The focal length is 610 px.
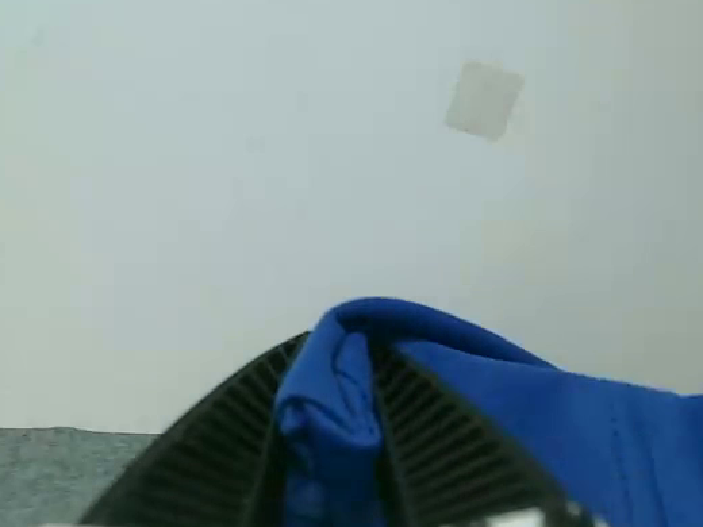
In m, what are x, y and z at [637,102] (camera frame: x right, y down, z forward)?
(0.262, -0.148, 0.549)

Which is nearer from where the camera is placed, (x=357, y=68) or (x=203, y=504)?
(x=203, y=504)

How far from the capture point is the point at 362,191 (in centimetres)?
53.6

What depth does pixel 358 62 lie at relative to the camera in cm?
49.2

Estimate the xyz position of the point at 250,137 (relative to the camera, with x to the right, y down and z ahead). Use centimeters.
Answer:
(-8.3, -10.4, 50.0)

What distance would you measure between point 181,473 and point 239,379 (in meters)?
0.024

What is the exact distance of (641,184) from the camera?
0.582 metres

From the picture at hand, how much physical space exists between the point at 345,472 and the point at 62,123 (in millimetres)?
450

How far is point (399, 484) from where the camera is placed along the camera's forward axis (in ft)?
0.295

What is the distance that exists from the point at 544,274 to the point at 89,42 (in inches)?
17.61

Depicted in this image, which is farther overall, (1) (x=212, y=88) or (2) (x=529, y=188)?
(2) (x=529, y=188)

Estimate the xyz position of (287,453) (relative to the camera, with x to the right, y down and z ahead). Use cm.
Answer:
(-1.1, 3.3, 10.7)

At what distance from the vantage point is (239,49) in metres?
0.472

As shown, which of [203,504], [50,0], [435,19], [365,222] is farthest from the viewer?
[365,222]

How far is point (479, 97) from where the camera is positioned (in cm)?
52.2

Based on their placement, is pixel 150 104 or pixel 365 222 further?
pixel 365 222

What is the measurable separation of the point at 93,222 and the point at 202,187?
9.1 centimetres

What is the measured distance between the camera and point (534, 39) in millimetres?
511

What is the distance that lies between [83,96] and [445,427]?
0.453 m

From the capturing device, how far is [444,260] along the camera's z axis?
57.5cm

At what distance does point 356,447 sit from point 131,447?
522 millimetres

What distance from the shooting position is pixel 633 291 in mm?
628

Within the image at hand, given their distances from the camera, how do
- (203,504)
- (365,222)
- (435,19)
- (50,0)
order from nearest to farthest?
(203,504) < (50,0) < (435,19) < (365,222)
